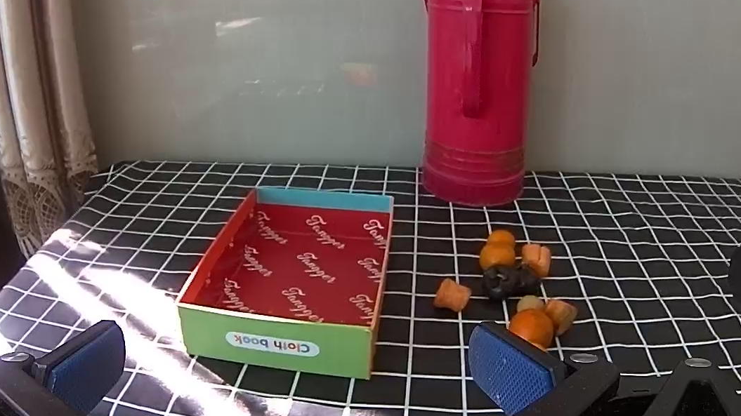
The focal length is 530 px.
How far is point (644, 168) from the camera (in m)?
0.739
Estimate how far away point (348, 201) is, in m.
0.605
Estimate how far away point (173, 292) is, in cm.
53.8
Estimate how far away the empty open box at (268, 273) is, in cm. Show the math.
Physical size ~ 18.8 cm
Edge pixels: (197, 264), (382, 289)
Size in pixels = sqrt((382 - 197)**2 + (289 - 264)**2) = 187 px
Distance from the camera = focal length * physical size / size in pixels = 530 * 18.8 / 187 = 53.3 cm
